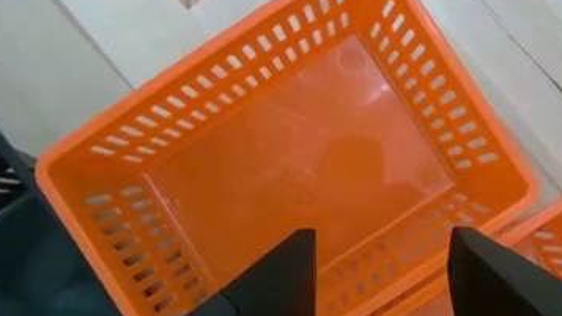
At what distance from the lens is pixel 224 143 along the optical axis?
9.63 inches

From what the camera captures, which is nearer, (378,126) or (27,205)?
(378,126)

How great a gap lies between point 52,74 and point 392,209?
17.3 centimetres

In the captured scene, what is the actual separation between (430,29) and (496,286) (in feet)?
0.359

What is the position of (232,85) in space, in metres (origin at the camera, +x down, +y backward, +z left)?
(-0.031, -0.221, 0.020)

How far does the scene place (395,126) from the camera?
23.4cm

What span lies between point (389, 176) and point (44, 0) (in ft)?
0.604

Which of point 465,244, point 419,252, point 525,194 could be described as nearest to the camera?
point 465,244

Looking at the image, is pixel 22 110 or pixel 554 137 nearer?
pixel 554 137

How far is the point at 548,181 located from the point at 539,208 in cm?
1.3

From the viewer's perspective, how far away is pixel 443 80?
0.188 metres

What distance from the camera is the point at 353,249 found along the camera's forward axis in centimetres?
23.5

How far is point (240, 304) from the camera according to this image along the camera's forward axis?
72 mm

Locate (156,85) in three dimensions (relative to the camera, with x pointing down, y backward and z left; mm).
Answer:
(-25, -181, 42)

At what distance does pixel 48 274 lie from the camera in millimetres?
254

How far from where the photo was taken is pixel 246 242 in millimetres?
243

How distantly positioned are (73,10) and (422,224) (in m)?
0.193

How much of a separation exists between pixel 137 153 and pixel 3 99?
0.261 ft

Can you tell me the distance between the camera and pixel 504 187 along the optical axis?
0.177 metres

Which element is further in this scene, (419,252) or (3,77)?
(3,77)

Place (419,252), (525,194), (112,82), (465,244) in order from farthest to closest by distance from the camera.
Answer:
(112,82) > (419,252) > (525,194) > (465,244)

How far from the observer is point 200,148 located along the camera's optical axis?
246 mm

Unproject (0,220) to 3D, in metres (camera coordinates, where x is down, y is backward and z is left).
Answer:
(0.030, -0.257, 0.132)
